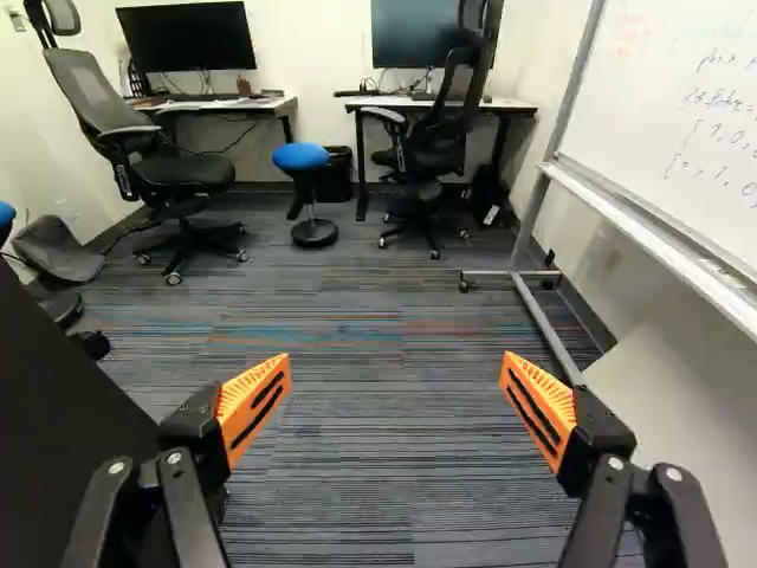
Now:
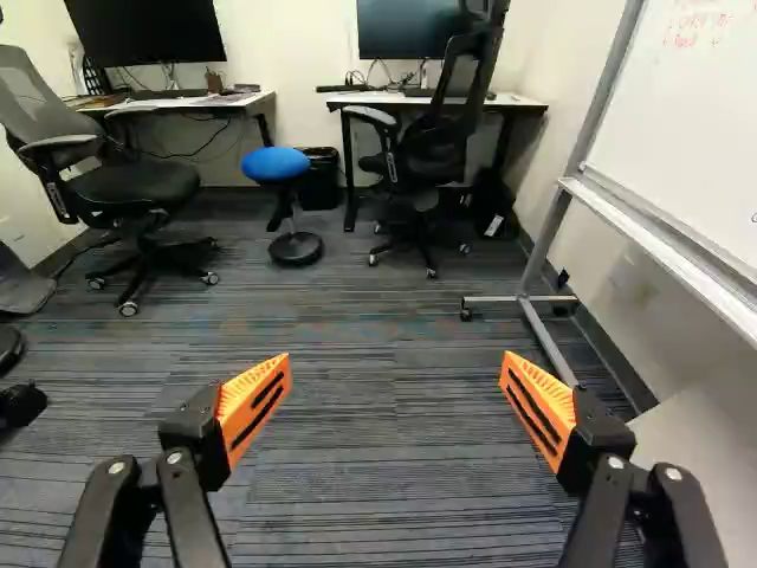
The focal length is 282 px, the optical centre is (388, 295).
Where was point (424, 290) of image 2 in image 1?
[428, 268]
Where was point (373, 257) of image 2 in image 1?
[382, 240]
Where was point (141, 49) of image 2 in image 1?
[182, 57]
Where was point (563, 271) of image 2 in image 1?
[550, 251]
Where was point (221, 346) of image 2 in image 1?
[254, 308]
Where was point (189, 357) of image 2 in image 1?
[227, 316]
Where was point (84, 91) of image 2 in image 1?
[129, 93]
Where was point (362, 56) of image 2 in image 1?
[375, 65]
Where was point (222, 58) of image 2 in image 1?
[254, 66]
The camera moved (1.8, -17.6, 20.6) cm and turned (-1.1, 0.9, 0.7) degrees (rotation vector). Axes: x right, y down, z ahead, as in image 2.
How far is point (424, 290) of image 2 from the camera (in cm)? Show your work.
In image 1: (428, 268)
Lens distortion: small
With the camera's turn undone = (428, 268) rotated by (1.1, -0.9, -0.7) degrees = (423, 262)
Parallax in y = 262 - 290 = -28 px
Pixels from centre = 262 - 295 = -33 px
Depth = (focal length × move down - pixels from centre × move ahead) / parallax = (282 × (-17.6) - (-33) × 20.6) / (-28) = (-4963.2 - (-679.8)) / (-28) = -4283.4 / (-28) = 153.0 cm
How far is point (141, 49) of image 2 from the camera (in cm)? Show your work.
In image 1: (182, 57)
Lens distortion: too large to triangulate
Estimated depth ≈ 160.3 cm
